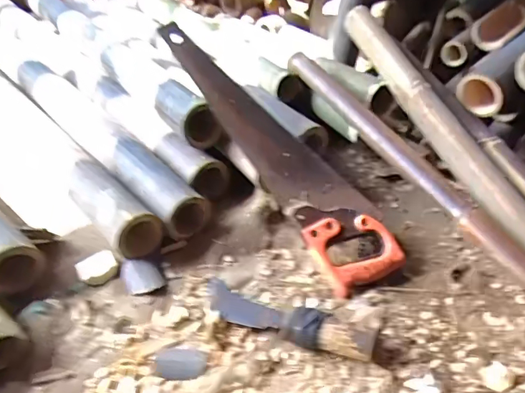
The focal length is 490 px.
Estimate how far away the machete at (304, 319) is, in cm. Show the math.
Opposite edges: (210, 303), (377, 338)
Real span ~ 21.4 cm
Span in pixels = sqrt((377 - 210)**2 + (338 - 303)**2) = 171 px
Distance from the camera = focal length * real span / span in pixels = 490 * 21.4 / 171 = 61.3 cm
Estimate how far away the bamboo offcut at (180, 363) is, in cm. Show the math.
Opposite edges: (154, 363), (207, 363)
Real span ~ 6.3 cm
Span in pixels = 207 - 154 = 53 px
Distance from the camera = focal length * real span / span in pixels = 490 * 6.3 / 53 = 58.2 cm
